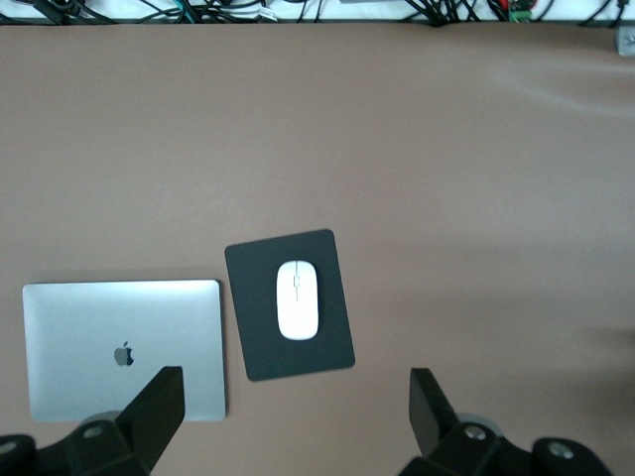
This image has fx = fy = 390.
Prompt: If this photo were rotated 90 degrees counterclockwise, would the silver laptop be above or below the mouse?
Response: below

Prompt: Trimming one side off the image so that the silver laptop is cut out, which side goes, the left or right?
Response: left

